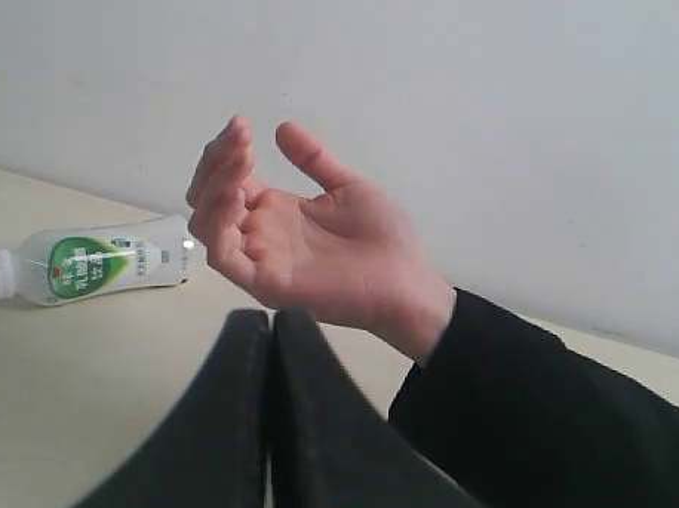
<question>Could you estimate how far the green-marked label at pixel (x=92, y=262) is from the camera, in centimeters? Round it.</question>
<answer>62 centimeters</answer>
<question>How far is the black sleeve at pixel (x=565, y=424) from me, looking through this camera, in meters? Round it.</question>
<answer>0.29 meters</answer>
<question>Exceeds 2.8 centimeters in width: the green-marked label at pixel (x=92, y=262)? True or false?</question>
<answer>true</answer>
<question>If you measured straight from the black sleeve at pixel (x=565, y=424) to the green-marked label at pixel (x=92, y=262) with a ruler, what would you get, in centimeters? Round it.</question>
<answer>43 centimeters</answer>
